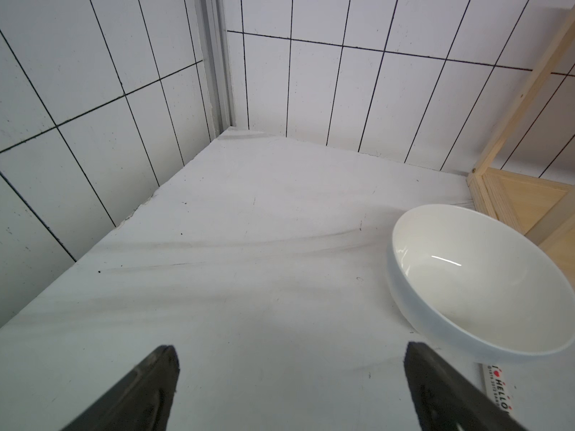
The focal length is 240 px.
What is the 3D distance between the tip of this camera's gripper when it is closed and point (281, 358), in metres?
0.100

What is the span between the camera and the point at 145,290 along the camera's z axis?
214mm

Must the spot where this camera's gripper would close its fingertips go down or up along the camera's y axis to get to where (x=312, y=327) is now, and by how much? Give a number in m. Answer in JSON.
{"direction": "down", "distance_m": 0.035}

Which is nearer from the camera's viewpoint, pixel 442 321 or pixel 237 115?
pixel 442 321

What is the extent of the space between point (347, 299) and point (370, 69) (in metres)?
0.312

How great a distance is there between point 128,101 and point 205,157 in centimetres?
11.6

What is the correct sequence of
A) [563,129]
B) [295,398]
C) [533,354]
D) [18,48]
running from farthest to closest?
1. [563,129]
2. [18,48]
3. [295,398]
4. [533,354]

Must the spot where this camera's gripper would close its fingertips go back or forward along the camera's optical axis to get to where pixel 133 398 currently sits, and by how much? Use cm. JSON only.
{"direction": "back", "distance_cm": 2.6}

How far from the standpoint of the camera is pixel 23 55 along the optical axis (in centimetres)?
20.1

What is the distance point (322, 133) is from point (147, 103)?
273 millimetres

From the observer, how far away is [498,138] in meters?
0.315

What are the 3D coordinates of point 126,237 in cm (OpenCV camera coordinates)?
(-17.4, 2.3, 25.9)

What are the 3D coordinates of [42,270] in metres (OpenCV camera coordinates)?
(-0.248, 0.052, 0.240)

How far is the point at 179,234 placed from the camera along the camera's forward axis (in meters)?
0.263

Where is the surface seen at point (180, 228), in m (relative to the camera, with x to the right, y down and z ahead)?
(-0.119, 0.014, 0.269)

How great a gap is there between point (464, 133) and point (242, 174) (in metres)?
0.334

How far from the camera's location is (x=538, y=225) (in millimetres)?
209

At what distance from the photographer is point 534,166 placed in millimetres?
356

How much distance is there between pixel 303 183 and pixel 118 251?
0.231 metres

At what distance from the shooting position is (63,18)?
0.221 meters

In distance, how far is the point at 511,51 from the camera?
30.0 centimetres

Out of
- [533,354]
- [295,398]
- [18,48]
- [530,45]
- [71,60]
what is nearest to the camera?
[533,354]

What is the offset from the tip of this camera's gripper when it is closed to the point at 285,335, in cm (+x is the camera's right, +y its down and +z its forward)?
(-0.1, 3.9, 9.8)

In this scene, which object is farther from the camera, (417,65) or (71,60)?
(417,65)

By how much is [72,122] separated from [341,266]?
0.308m

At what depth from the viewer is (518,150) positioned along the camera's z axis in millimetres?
353
